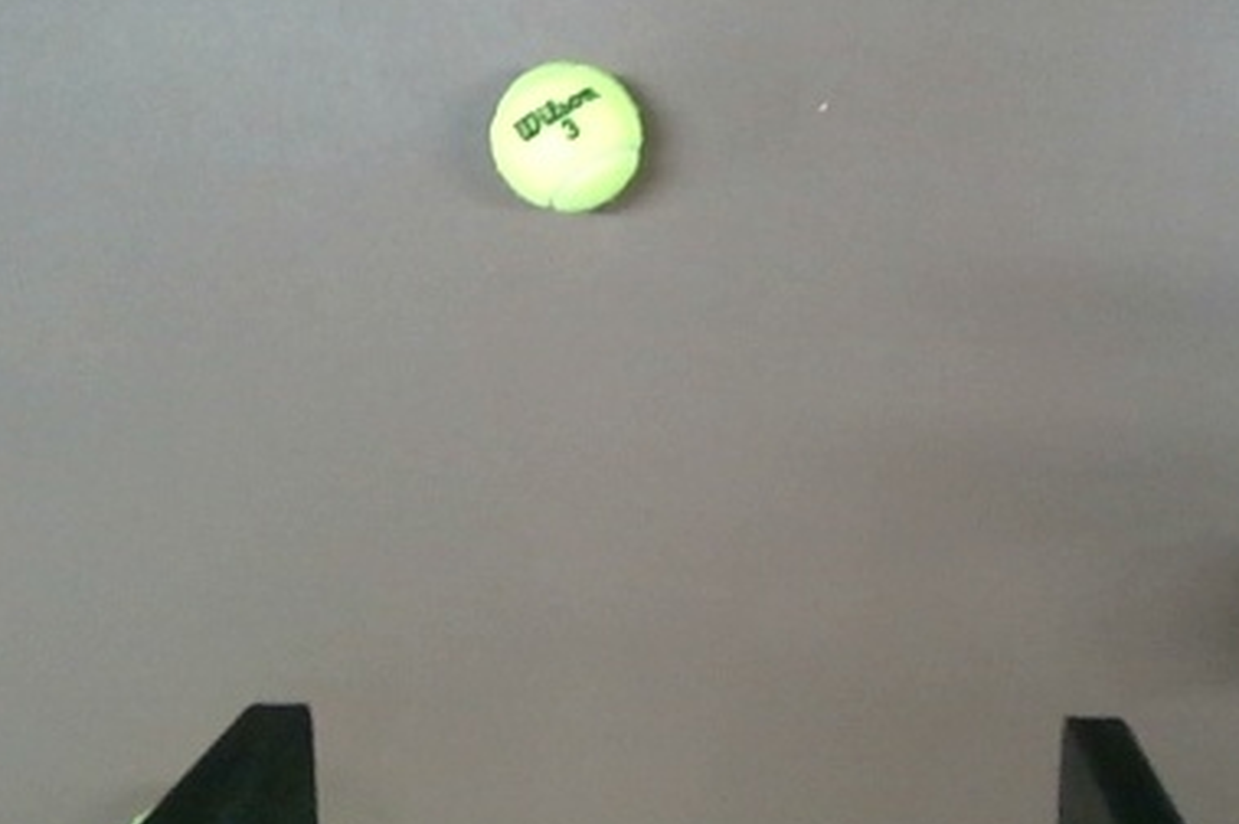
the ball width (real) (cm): 6.8
